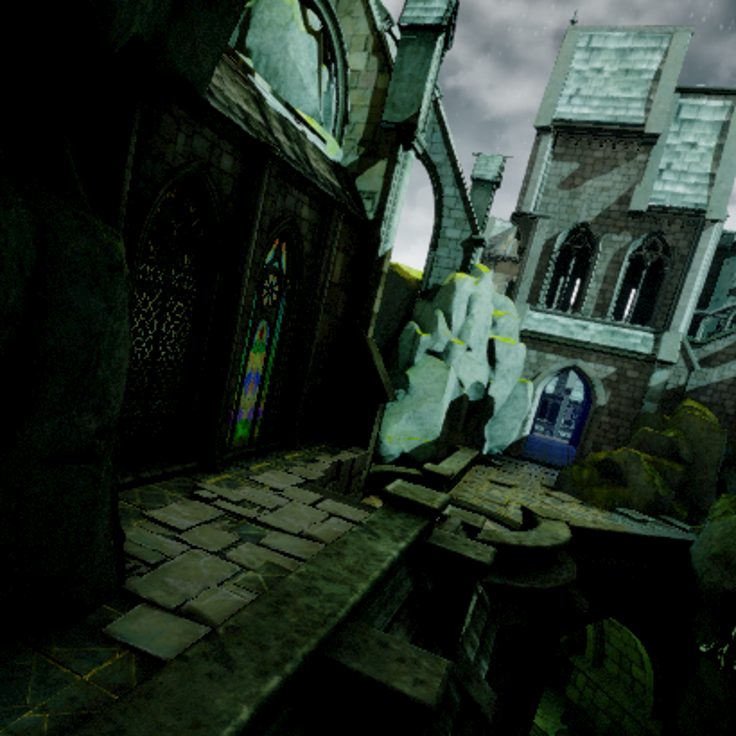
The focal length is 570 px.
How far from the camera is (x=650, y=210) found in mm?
29277

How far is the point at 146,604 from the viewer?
539 centimetres

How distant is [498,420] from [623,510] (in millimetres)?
7021

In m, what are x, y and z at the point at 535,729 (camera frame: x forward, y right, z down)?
(19.74, 5.87, 12.80)

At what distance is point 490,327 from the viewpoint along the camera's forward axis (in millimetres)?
26978

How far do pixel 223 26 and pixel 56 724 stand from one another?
6518 mm

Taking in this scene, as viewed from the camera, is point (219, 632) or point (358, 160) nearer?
point (219, 632)

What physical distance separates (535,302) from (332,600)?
2772 centimetres

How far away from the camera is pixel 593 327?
29.7 metres

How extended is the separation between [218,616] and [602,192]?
97.3ft

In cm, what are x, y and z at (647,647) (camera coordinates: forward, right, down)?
(1785, 847, 863)

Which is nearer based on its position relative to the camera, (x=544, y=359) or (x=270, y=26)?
(x=270, y=26)

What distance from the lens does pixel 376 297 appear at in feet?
51.1

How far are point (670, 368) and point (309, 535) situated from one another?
2462cm

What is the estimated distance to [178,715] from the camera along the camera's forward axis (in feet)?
10.2

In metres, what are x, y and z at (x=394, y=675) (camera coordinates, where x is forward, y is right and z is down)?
(4.93, 0.23, 2.77)

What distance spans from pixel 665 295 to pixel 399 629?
86.2 ft

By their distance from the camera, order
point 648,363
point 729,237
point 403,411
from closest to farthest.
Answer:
point 403,411 → point 648,363 → point 729,237

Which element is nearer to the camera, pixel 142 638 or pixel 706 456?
pixel 142 638

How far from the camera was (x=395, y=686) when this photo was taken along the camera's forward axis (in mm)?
4773

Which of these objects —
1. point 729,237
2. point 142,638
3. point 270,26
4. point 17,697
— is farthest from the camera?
point 729,237

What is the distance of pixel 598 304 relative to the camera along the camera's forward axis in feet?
98.5

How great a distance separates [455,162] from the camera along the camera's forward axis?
2669cm
